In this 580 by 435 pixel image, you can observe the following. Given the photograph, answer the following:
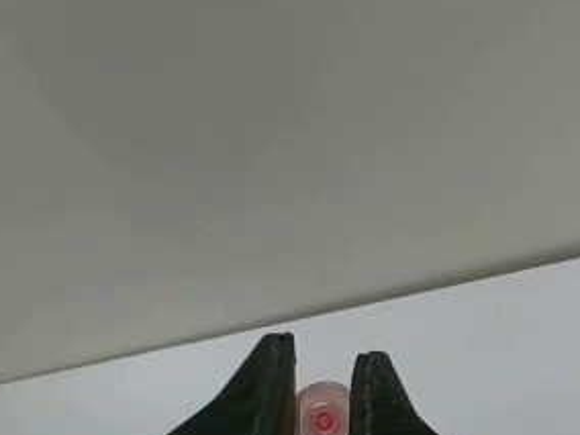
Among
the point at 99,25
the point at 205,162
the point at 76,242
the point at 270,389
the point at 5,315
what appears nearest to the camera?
the point at 270,389

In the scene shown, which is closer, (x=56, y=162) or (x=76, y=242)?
(x=56, y=162)

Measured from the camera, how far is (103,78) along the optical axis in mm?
314

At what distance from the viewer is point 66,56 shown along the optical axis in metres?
0.30

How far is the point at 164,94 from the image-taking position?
0.32 m

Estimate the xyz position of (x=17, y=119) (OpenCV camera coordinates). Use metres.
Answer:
(-0.105, -0.037, 0.324)

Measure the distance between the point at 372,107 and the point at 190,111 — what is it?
2.96 inches

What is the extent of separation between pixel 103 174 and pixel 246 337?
0.457 feet

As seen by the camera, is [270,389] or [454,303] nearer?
[270,389]

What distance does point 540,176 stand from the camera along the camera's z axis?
15.18 inches

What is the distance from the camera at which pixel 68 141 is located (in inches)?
13.20

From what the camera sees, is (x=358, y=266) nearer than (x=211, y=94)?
No

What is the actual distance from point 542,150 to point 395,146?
0.07m

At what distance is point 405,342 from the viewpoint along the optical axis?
0.42 m

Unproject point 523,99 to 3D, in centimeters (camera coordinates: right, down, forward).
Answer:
(10.2, -5.1, 34.6)

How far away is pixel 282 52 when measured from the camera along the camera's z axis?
0.31 meters

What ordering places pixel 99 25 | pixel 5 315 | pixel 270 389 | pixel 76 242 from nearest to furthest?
pixel 270 389 < pixel 99 25 < pixel 76 242 < pixel 5 315

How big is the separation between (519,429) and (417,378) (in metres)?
0.06

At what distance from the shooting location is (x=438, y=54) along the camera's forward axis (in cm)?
32.3

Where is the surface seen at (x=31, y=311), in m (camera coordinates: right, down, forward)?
(-0.129, 0.048, 0.413)

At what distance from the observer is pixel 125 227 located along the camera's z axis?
0.38m

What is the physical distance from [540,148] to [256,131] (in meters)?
0.13

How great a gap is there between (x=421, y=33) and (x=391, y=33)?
12mm
